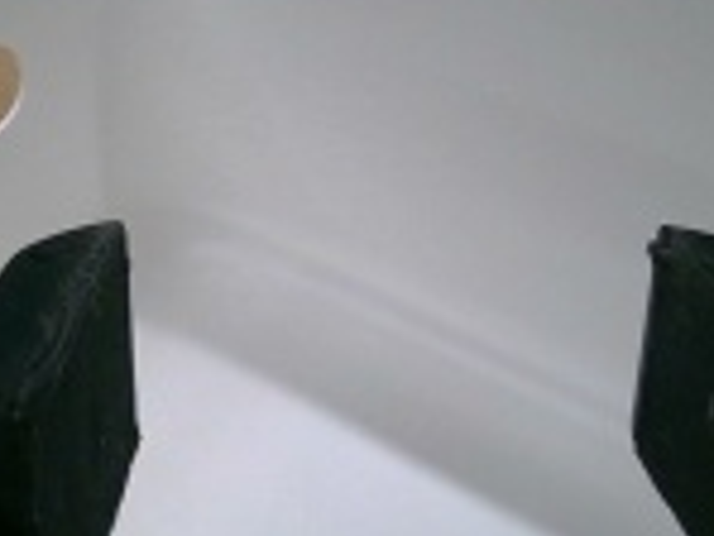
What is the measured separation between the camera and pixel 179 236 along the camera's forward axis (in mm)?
339

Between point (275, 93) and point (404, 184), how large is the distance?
0.044m

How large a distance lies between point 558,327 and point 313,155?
84 millimetres

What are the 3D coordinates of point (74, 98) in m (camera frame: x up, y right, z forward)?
(0.048, -0.080, 0.290)

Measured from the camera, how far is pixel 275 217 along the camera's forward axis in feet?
1.085

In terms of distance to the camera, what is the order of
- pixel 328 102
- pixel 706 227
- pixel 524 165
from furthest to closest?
pixel 328 102 > pixel 524 165 > pixel 706 227

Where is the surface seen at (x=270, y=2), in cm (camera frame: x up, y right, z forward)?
(6.8, -2.2, 26.6)

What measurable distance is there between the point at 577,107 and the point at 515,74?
0.016 metres

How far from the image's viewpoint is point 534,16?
22.5 centimetres

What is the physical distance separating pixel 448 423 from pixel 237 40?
0.123 meters

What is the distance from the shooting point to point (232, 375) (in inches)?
12.50

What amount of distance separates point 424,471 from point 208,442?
0.064 meters

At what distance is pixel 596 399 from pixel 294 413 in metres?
0.087

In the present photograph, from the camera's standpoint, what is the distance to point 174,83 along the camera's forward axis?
298mm

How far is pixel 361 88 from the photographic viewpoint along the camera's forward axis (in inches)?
10.62

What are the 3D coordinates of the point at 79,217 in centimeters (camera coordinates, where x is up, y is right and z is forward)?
(1.5, -8.4, 31.2)

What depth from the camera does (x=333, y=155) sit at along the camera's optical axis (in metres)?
0.296

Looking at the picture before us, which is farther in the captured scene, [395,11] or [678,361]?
[395,11]

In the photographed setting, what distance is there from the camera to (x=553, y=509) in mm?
286

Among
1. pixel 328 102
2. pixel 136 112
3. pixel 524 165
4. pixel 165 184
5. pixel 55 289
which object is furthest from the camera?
pixel 165 184

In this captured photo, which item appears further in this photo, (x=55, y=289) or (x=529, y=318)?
(x=529, y=318)

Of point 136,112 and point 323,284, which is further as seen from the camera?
point 323,284

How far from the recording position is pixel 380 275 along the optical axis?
12.64 inches
